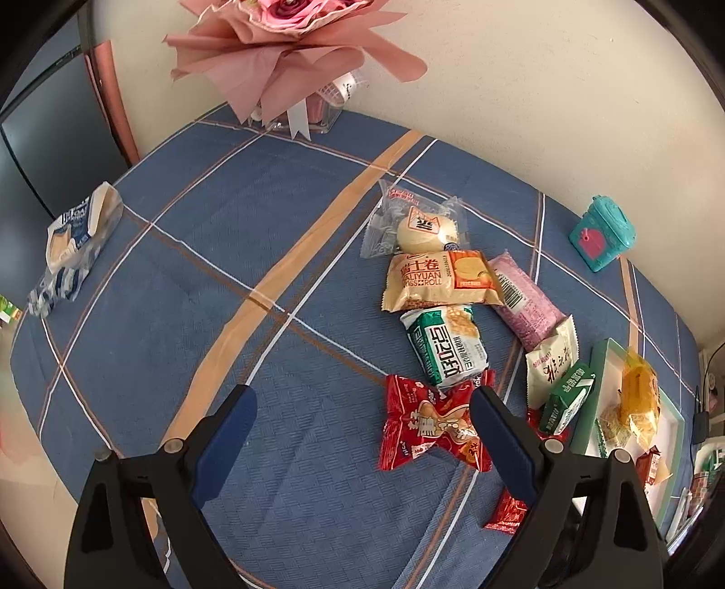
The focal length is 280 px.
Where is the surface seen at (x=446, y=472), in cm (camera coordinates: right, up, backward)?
(6.8, -12.8, -18.7)

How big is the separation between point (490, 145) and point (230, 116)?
0.474m

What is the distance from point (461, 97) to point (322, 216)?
32.5cm

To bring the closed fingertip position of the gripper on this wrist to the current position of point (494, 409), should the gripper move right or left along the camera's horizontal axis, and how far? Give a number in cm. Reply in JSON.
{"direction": "right", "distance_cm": 4.9}

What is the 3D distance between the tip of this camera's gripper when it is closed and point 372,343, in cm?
9.8

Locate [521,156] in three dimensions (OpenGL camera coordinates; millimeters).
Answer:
(272, 261, -360)

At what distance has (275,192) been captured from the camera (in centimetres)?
29.5

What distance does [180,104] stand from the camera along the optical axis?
39.9 cm

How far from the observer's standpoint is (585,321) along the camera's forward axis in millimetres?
255

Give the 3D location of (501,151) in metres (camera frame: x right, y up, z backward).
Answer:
(0.239, 0.273, -0.373)

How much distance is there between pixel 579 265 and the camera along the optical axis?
296 millimetres

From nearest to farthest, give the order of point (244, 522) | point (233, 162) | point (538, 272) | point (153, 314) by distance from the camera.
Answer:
1. point (244, 522)
2. point (153, 314)
3. point (538, 272)
4. point (233, 162)

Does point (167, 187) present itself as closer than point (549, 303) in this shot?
No

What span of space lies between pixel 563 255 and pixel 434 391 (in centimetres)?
28.1

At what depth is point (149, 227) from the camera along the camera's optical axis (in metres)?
0.261

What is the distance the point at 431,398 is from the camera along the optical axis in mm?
182

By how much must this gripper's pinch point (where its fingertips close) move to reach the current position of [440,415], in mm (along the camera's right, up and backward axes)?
(52, -33, -37)

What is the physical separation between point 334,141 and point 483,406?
39.4cm

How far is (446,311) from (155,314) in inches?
10.59

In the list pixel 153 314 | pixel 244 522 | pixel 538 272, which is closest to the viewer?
pixel 244 522

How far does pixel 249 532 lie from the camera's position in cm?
15.1

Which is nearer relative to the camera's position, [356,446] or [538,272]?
[356,446]

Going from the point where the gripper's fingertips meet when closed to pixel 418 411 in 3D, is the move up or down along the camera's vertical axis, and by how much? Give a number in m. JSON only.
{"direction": "down", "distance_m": 0.032}

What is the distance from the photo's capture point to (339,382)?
0.212 m

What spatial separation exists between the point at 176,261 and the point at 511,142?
1.683ft

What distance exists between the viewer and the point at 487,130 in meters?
0.358
